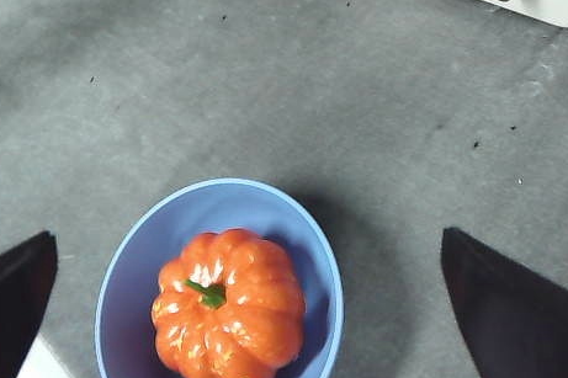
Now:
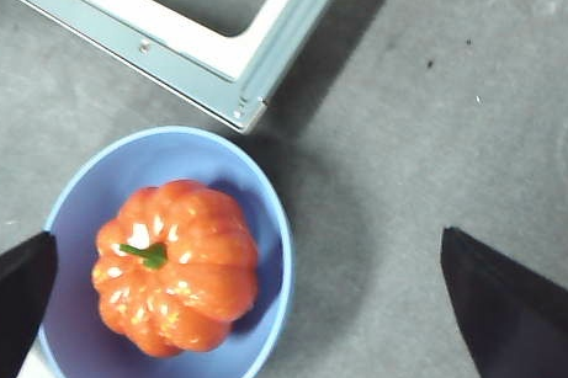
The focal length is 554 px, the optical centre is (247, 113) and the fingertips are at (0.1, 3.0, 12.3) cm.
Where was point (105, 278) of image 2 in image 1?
[164, 313]
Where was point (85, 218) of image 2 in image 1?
[147, 257]
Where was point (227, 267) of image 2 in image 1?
[279, 314]
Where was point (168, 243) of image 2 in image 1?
[226, 285]
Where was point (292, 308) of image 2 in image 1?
[335, 364]
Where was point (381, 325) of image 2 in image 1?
out of view
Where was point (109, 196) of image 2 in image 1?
[169, 238]
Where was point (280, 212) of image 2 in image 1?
[330, 269]
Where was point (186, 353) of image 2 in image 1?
out of view
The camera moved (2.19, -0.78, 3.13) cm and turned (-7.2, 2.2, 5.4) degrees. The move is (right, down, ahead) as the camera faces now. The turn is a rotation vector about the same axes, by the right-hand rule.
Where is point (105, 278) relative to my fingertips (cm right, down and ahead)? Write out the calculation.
Same point in image 1: (164, 313)
Lens distortion: small
Corrected for the turn = (164, 313) rotated by (7.2, -2.2, -5.4) degrees = (161, 246)
Disparity in x = 161 − 105 = 56 px
Pixels from centre = 161 − 247 = -86 px
Depth = (focal length × move right − pixels from centre × move ahead) ÷ disparity = (554 × 2.19 − (-86) × 3.13) ÷ 56 = (1213.26 − (-269.18)) ÷ 56 = 1482.44 ÷ 56 = 26.5 cm
Right of the camera = (x − centre x) × depth ÷ focal length = (105 − 247) × 26.5 ÷ 554 = -6.8 cm
Down from the camera = (y − centre y) × depth ÷ focal length = (278 − 113) × 26.5 ÷ 554 = 7.9 cm
From the fingertips = (right, down, depth) − fingertips = (-6.8, 7.9, 26.5) − (0.1, 3.0, 12.3) = (-6.9, 4.9, 14.2) cm
Between the fingers? no
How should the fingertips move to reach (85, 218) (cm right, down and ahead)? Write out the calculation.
Same point in image 1: (147, 257)
Lens distortion: small
Corrected for the turn = (147, 257) rotated by (7.2, -2.2, -5.4) degrees = (138, 195)
Disparity in x = 138 − 85 = 53 px
Pixels from centre = 138 − 247 = -109 px
Depth = (focal length × move right − pixels from centre × move ahead) ÷ disparity = (554 × 2.19 − (-109) × 3.13) ÷ 53 = (1213.26 − (-341.17)) ÷ 53 = 1554.43 ÷ 53 = 29.3 cm
Right of the camera = (x − centre x) × depth ÷ focal length = (85 − 247) × 29.3 ÷ 554 = -8.6 cm
Down from the camera = (y − centre y) × depth ÷ focal length = (218 − 113) × 29.3 ÷ 554 = 5.6 cm
From the fingertips = (right, down, depth) − fingertips = (-8.6, 5.6, 29.3) − (0.1, 3.0, 12.3) = (-8.7, 2.6, 17.0) cm
Between the fingers? no
